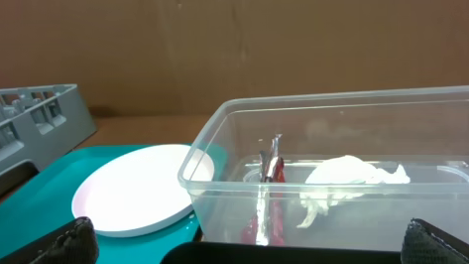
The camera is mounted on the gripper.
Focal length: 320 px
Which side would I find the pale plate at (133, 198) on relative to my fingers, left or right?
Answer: Left.
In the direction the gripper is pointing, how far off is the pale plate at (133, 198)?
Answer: 26 centimeters.
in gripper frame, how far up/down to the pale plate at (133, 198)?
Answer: Down 20 centimeters.
